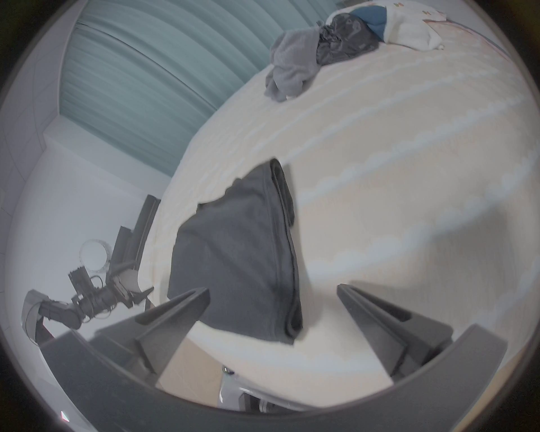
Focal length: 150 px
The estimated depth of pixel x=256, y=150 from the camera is 0.26 m.
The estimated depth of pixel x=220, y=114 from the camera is 0.79 m.
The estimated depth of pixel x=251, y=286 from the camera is 0.14 m.
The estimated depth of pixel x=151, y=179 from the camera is 1.99 m.
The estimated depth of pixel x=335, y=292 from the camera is 0.10 m.
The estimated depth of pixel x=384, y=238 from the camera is 0.09 m.
